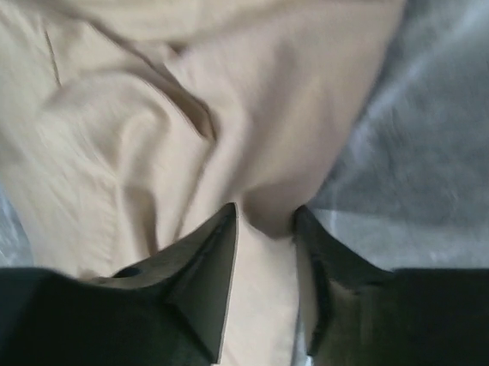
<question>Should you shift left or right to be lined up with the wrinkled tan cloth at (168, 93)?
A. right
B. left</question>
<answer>B.</answer>
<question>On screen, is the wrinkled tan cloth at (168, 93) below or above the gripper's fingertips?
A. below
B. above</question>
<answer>B.</answer>
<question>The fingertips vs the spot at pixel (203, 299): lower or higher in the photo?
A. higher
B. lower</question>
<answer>A.</answer>
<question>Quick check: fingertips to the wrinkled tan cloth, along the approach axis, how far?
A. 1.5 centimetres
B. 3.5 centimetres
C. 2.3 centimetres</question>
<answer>B.</answer>
